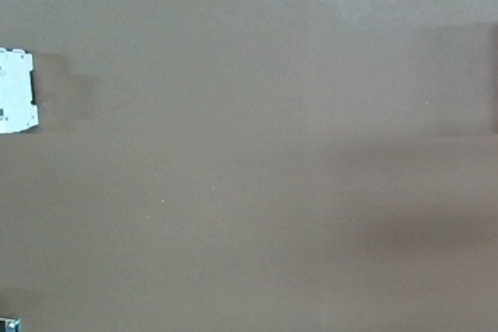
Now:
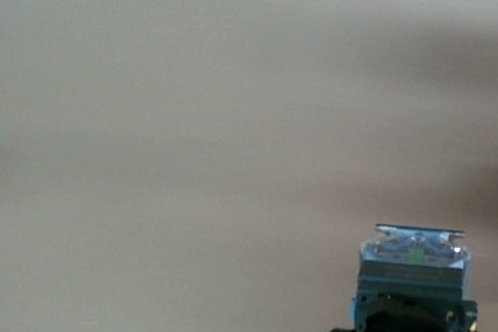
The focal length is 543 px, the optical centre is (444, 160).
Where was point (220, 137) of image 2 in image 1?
[250, 45]
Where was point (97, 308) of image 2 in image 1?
[170, 186]
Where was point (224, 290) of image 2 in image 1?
[260, 156]
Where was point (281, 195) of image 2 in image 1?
[294, 79]
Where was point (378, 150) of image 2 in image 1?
[353, 39]
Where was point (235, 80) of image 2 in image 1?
[258, 5]
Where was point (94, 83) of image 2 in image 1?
[165, 20]
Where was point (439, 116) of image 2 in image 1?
[388, 11]
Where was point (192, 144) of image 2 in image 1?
[232, 53]
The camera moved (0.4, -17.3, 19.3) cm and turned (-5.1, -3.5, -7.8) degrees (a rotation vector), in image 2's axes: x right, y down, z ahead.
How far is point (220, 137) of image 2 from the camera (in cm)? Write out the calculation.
Same point in image 1: (250, 45)
Lens distortion: small
Corrected for the turn = (250, 45) rotated by (5.1, 3.5, 7.8) degrees = (303, -27)
Shift in y = -27 − 137 = -164 px
Pixels from centre = -27 − 160 = -187 px
Depth = (focal length × move down − pixels from centre × move ahead) ÷ shift = (543 × (-17.3) − (-187) × 19.3) ÷ (-164) = (-9393.9 − (-3609.1)) ÷ (-164) = -5784.8 ÷ (-164) = 35.3 cm
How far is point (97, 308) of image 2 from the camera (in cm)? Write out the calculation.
Same point in image 1: (170, 186)
Lens distortion: small
Corrected for the turn = (170, 186) rotated by (5.1, 3.5, 7.8) degrees = (212, 103)
Shift in y = 103 − 308 = -205 px
Pixels from centre = 103 − 160 = -57 px
Depth = (focal length × move down − pixels from centre × move ahead) ÷ shift = (543 × (-17.3) − (-57) × 19.3) ÷ (-205) = (-9393.9 − (-1100.1)) ÷ (-205) = -8293.8 ÷ (-205) = 40.5 cm
